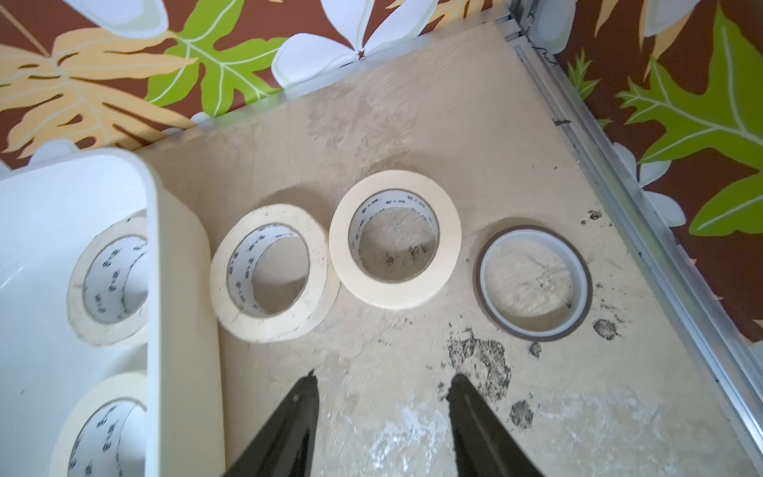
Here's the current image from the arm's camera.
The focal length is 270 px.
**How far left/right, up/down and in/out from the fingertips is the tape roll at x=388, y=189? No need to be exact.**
I'd say 6mm right, 15mm up and 177mm forward.

